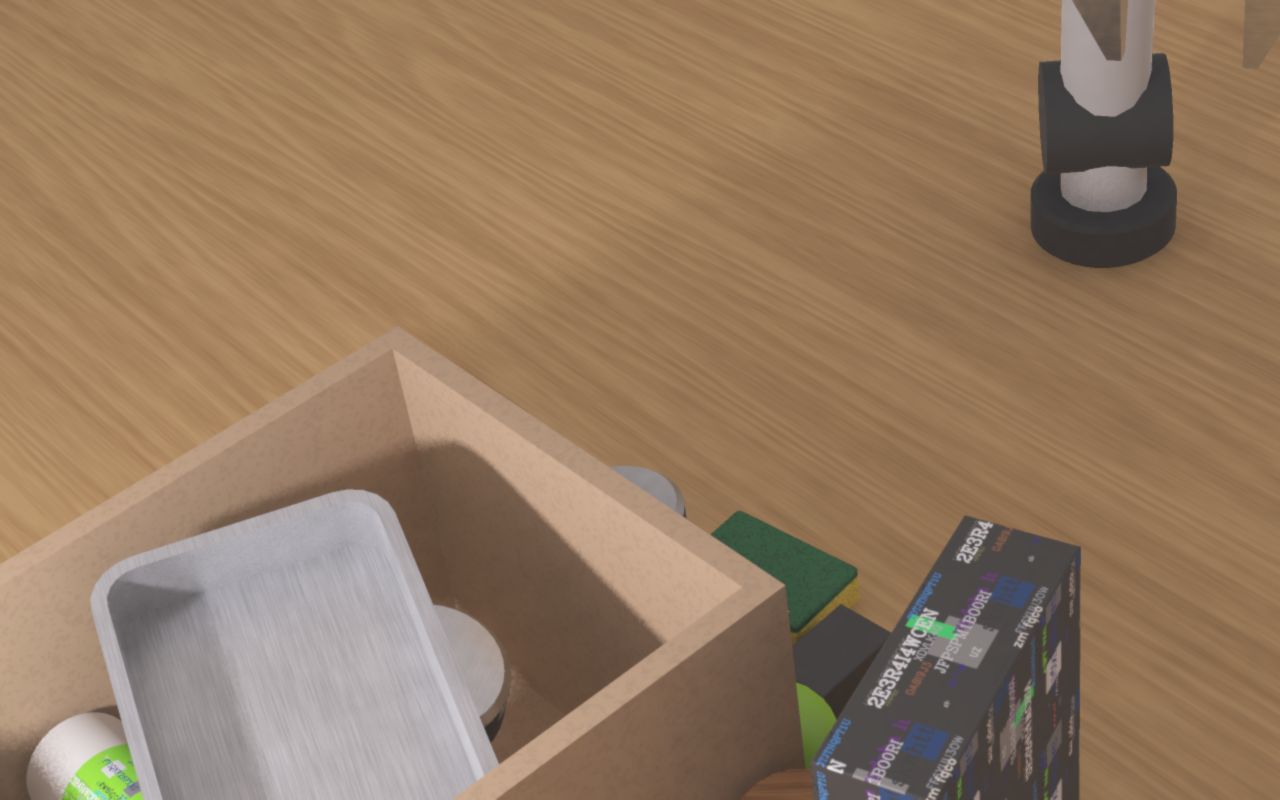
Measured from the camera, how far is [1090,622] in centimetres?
127.4

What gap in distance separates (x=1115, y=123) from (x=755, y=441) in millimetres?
319

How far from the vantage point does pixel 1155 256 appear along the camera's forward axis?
1.530m

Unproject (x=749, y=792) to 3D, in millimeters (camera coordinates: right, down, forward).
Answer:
(52, 186, 1056)

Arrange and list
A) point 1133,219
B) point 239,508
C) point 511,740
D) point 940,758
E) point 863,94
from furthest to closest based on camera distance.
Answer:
point 863,94, point 1133,219, point 511,740, point 239,508, point 940,758

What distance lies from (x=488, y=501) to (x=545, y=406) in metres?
0.297

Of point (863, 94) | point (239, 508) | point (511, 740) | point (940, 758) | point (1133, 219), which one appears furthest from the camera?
point (863, 94)

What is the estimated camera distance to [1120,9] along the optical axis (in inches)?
41.49

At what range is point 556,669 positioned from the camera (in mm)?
1240

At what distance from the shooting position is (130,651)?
109.7 centimetres

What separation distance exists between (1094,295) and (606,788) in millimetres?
656

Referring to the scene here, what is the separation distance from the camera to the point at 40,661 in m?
1.117

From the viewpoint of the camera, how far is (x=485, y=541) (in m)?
1.225

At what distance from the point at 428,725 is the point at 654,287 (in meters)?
0.576

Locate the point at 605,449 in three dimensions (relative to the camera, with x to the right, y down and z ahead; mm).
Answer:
(-22, 32, 1443)

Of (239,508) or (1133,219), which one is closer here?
(239,508)

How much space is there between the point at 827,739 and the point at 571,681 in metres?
0.331

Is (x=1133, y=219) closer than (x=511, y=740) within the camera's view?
No

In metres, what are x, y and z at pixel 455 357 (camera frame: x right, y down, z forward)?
(-0.127, -0.029, 1.538)

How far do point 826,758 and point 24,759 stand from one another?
0.451m

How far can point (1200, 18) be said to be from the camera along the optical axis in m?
1.759

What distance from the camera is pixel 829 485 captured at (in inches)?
54.74

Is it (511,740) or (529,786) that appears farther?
(511,740)
